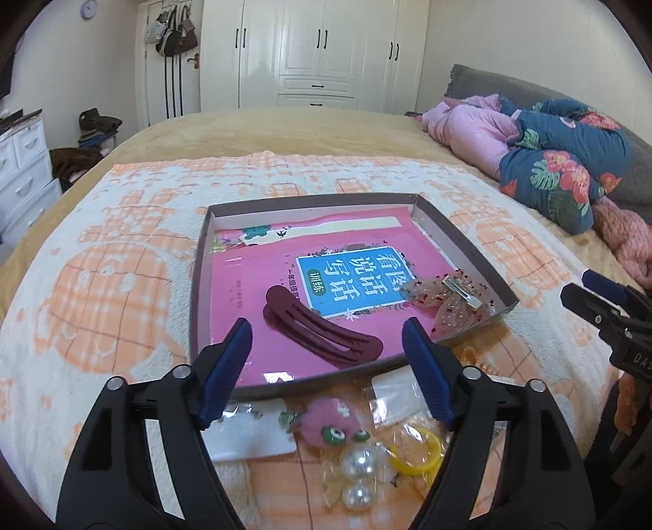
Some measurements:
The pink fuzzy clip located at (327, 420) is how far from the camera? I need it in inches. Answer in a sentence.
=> The depth of the pink fuzzy clip located at (327, 420) is 4.9 inches.
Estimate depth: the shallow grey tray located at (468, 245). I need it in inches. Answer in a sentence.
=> The camera depth at the shallow grey tray located at (468, 245) is 10.9 inches.
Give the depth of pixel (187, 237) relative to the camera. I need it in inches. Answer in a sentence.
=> Seen from the camera, pixel (187, 237) lies at a depth of 11.3 inches.
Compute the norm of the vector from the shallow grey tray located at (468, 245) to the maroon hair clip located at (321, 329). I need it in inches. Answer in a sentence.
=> The shallow grey tray located at (468, 245) and the maroon hair clip located at (321, 329) are 8.3 inches apart.
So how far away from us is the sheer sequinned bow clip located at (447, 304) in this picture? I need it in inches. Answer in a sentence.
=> The distance from the camera to the sheer sequinned bow clip located at (447, 304) is 8.4 inches.
